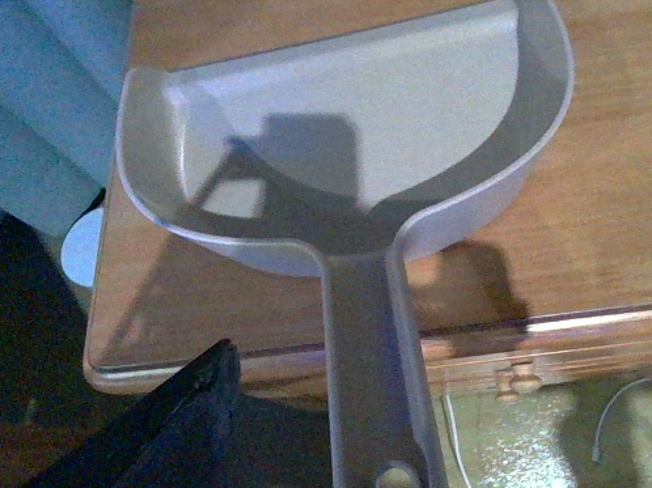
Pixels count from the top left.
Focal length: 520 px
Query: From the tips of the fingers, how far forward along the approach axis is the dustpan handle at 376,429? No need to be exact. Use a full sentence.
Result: Along the tool axis, the dustpan handle at 376,429 sits beyond the tool tip by 3 centimetres.
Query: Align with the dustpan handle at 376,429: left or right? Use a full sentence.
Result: Aligning the TCP with the dustpan handle at 376,429 requires a shift to the left.
